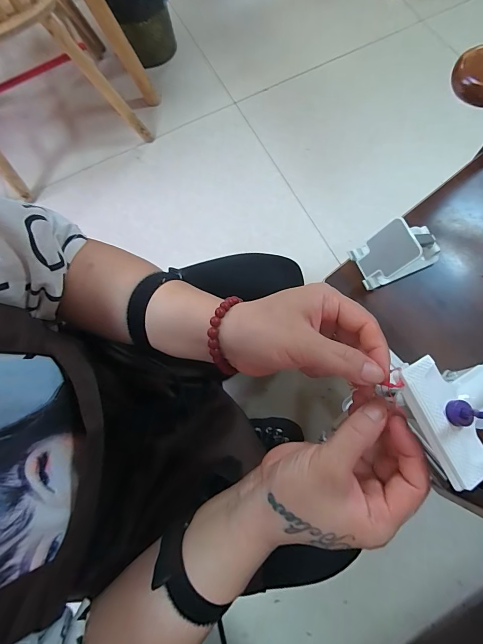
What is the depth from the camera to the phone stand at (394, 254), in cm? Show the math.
Edge pixels: (359, 271), (432, 234)
True size across the view ≈ 11.7 cm
Size in the image = sqrt((432 - 359)^2 + (271 - 234)^2) = 82 px
Focal length ≈ 330 px
Depth = focal length * true size / size in the image = 330 * 11.7 / 82 = 47.1 cm
